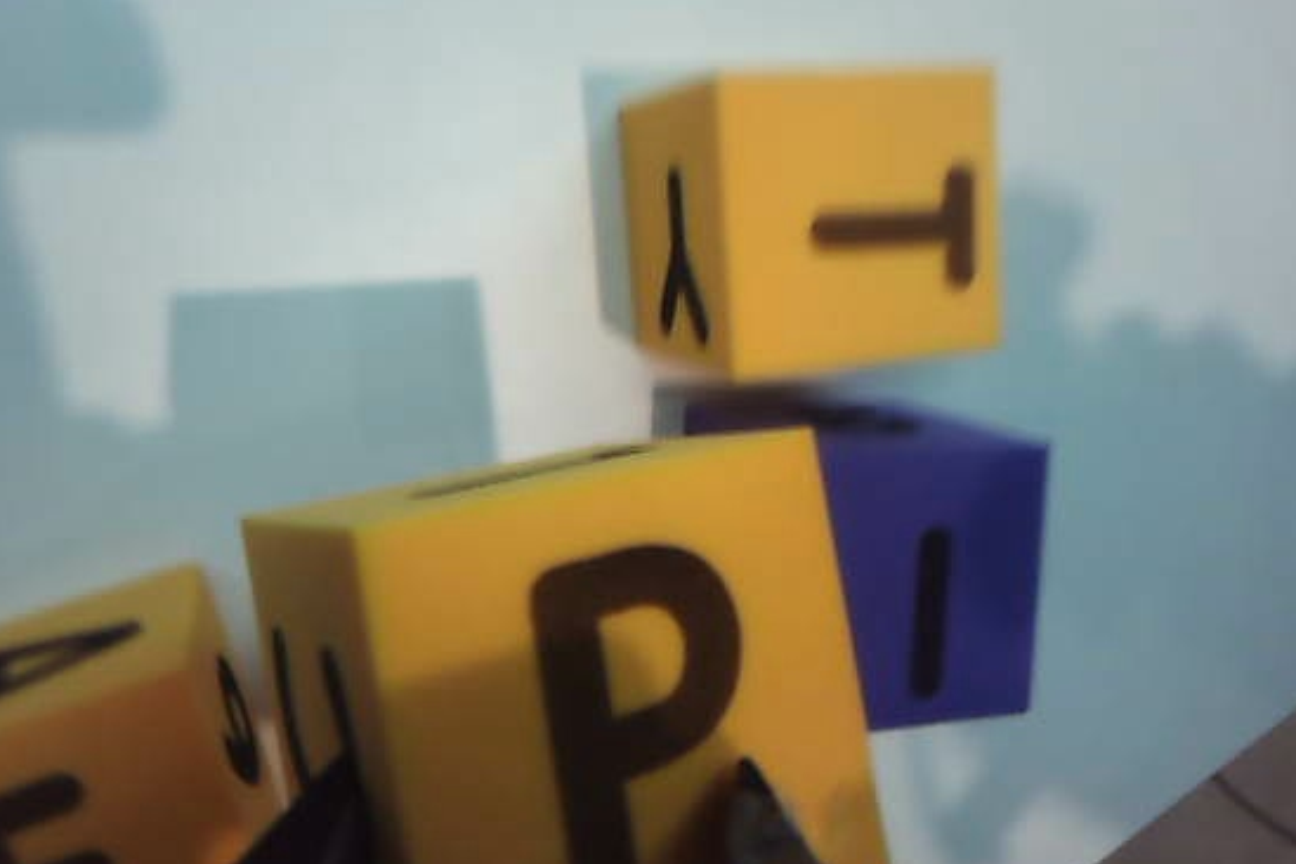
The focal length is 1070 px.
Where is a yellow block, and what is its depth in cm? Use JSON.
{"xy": [832, 197], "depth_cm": 17.1}
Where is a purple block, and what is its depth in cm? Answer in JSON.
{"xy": [938, 499], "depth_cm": 18.4}
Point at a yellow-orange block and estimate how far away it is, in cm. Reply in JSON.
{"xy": [76, 780], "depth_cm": 14.3}
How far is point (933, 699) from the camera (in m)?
0.19
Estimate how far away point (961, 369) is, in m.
0.24
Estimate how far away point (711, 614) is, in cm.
10.4
